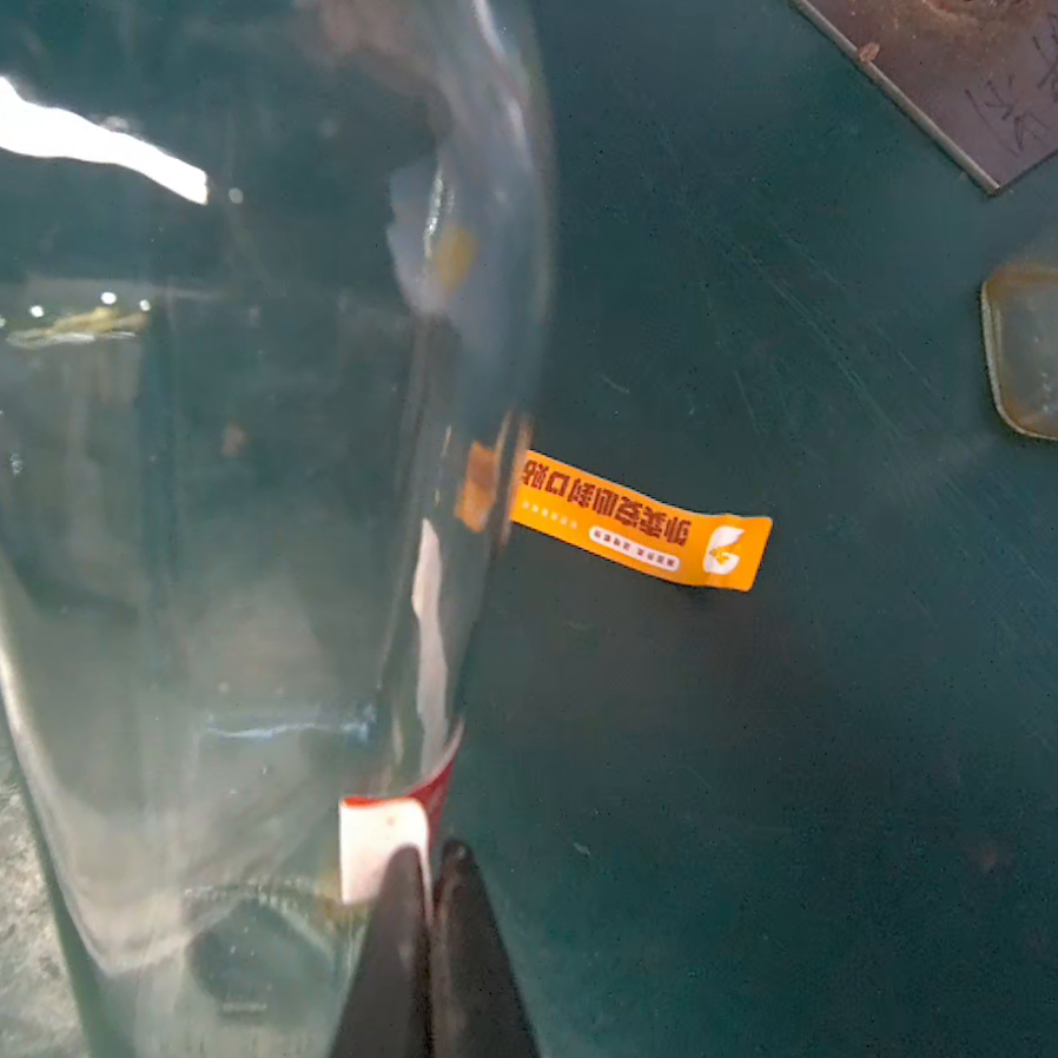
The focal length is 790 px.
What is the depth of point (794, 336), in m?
0.253
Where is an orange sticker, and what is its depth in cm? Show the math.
Location: (668, 542)
Opposite edges: (517, 493), (758, 560)
Size in pixels = √((758 - 517)² + (560 - 493)²) = 250 px
Physical size ≈ 6.9 cm
Distance = focal length · physical size / size in pixels = 790 · 6.9 / 250 = 21.8 cm
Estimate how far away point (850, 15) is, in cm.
29.1
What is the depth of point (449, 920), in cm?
7.9
